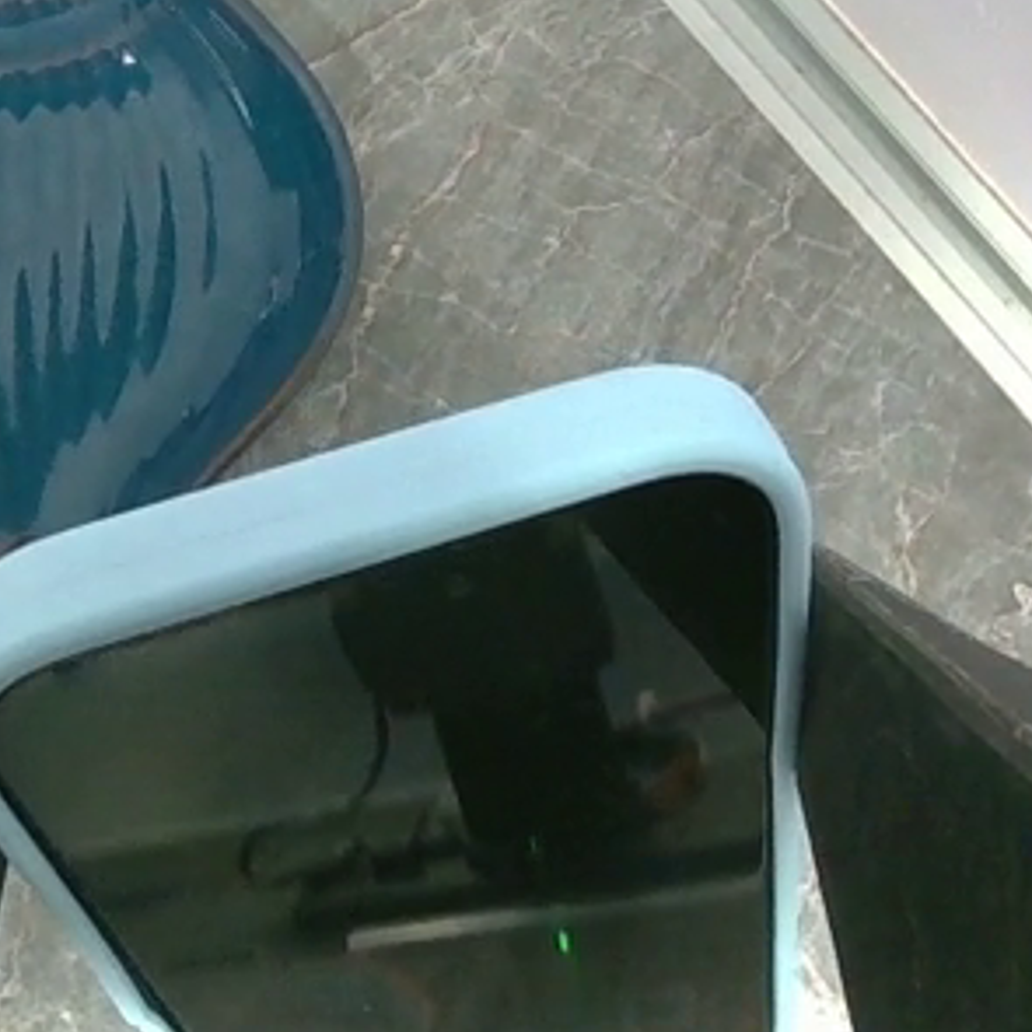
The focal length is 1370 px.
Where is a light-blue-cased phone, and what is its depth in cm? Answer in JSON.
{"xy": [484, 967], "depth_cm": 15.4}
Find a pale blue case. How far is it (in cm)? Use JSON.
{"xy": [204, 554], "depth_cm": 11.0}
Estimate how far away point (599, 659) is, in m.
0.12
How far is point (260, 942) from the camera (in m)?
0.14
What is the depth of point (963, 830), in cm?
9.7
